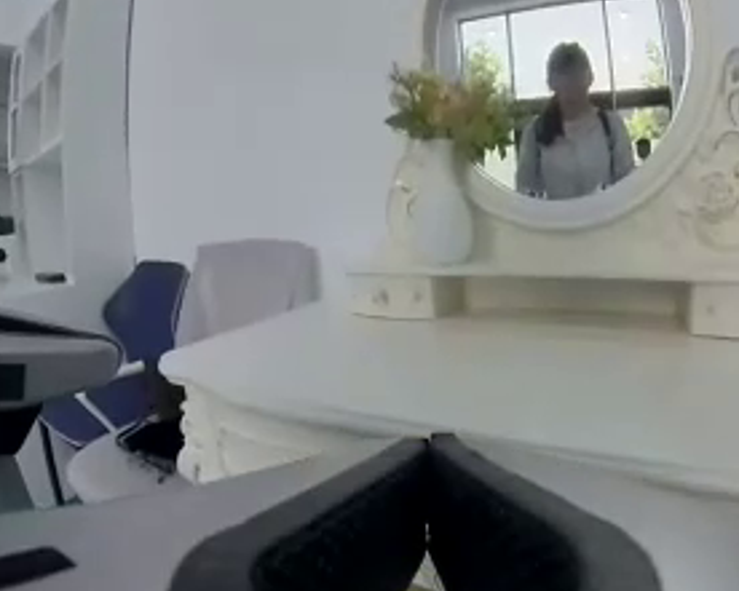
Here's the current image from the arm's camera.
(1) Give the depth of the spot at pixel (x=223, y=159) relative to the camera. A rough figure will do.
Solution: 1.06 metres
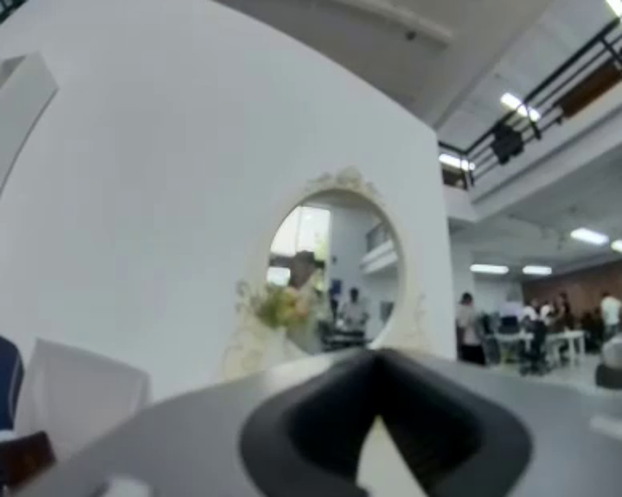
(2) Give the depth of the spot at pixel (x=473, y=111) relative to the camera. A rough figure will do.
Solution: 4.26 metres
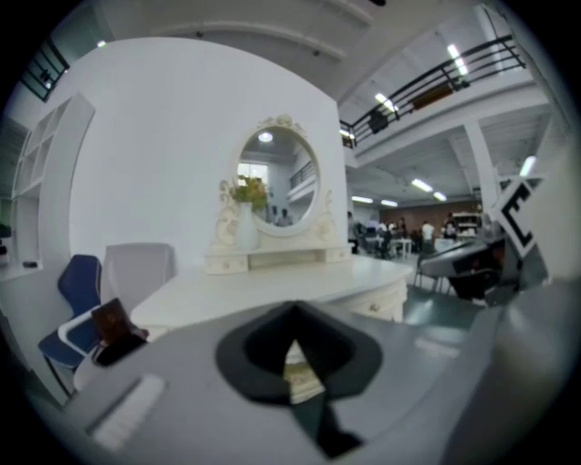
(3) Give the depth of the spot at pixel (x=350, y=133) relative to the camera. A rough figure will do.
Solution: 2.92 metres
